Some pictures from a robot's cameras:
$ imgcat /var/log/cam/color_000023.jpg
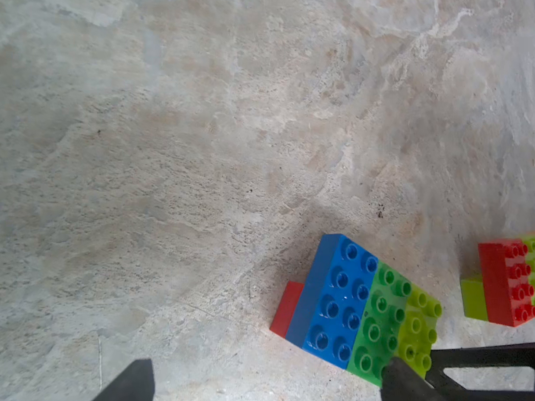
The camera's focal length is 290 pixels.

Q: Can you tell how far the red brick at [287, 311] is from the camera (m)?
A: 0.175
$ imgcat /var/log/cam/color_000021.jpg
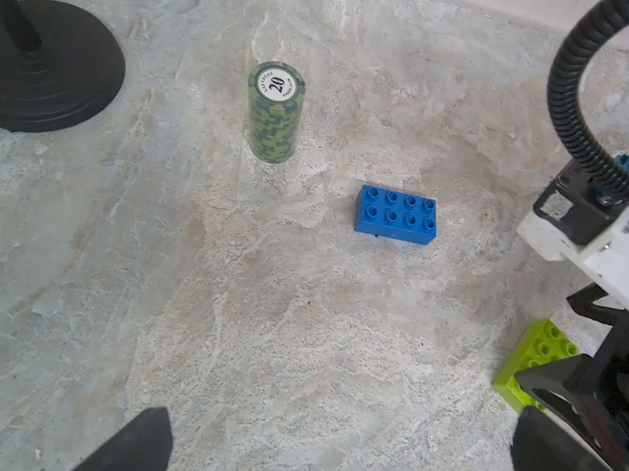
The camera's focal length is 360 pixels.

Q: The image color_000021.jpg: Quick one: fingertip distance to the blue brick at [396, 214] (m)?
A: 0.195
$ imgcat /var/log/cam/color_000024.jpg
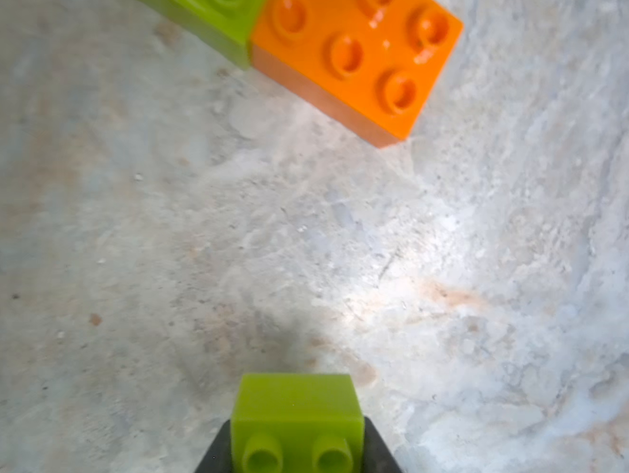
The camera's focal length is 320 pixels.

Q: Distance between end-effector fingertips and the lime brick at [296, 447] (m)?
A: 0.022
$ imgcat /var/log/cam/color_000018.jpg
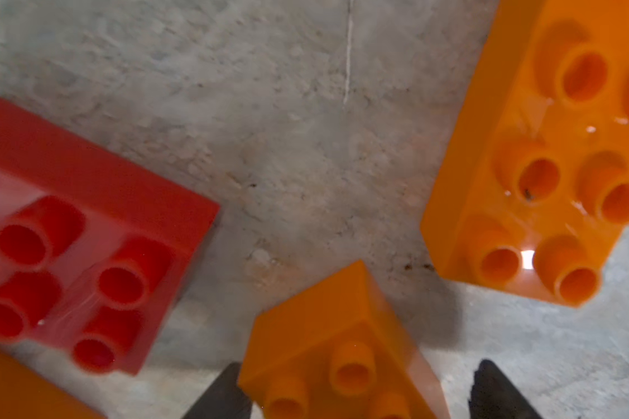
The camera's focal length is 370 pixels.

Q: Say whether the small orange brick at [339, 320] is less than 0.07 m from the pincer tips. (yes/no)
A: Yes.
